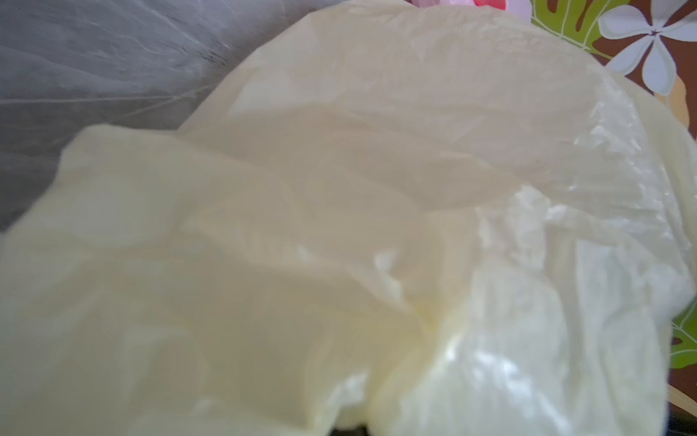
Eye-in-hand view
Input: Along the viewing direction, how far away is the spot at (130, 35), in mm?
Output: 182
Input: For the spot at (87, 54) and the spot at (669, 56), whose distance to the camera is larger?
Output: spot at (669, 56)
Input: What depth does the camera see the spot at (568, 33) at, in mm?
Output: 470
Input: Depth of the spot at (384, 377) from the viewer, in mm?
Output: 80
Input: I'd like the distance from the camera to the spot at (678, 368). Answer in mm.
Output: 488
Input: Find the depth of the spot at (649, 6). Answer in mm.
Output: 393
Input: How far is it from the spot at (669, 56) over to the spot at (87, 54), in mm?
Output: 658
